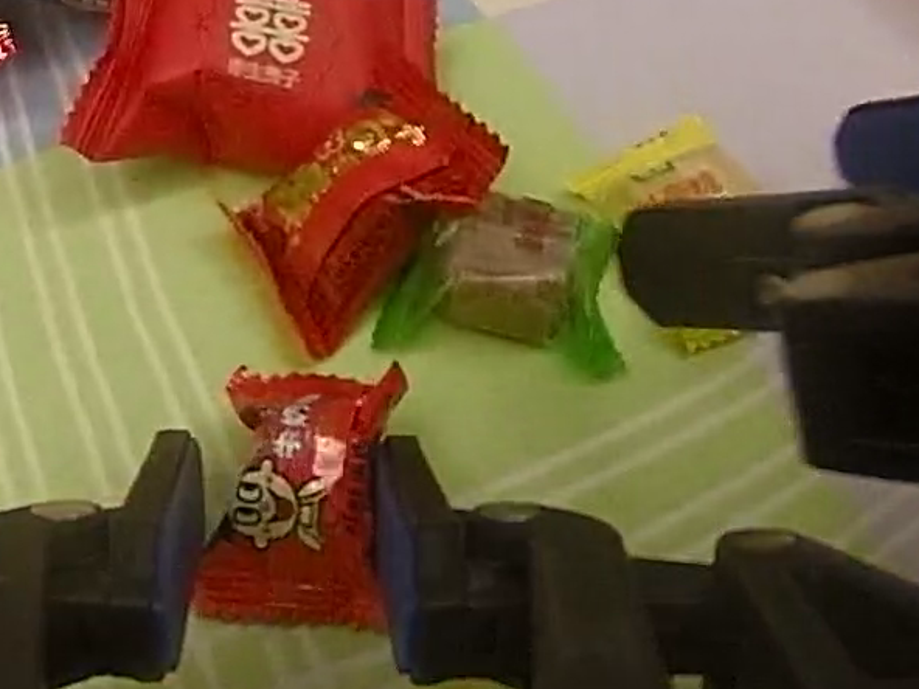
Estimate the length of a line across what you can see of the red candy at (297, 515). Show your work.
Actual span ≈ 3.6 cm
Opposite edges: (288, 627), (310, 374)
Apparent span = √((310 - 288)² + (627 - 374)²) = 254 px
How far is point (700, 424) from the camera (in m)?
0.18
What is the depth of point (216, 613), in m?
0.15
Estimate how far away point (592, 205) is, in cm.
21.0
